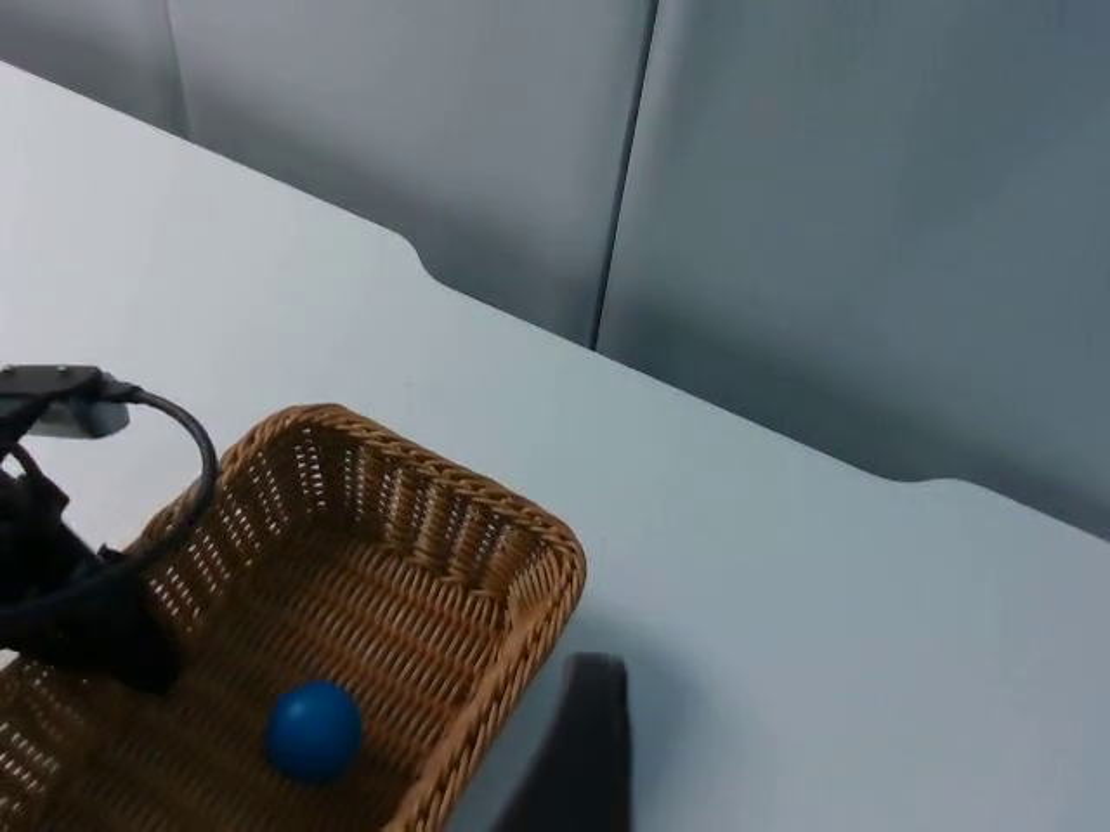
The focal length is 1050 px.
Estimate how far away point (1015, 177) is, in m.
0.57
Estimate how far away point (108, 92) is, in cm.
93.1
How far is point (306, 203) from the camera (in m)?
0.81
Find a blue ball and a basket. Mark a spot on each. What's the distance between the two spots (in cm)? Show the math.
Blue ball: pixel (314, 728), depth ≈ 48.2 cm
Basket: pixel (356, 562), depth ≈ 58.7 cm
Difference in the image plane ≈ 6.4 cm
Depth difference = 58.7 - 48.2 = 10.5 cm
Straight-line distance = √(difference in the image plane² + depth difference²) = √(6.4² + 10.5²) = 12.3 cm
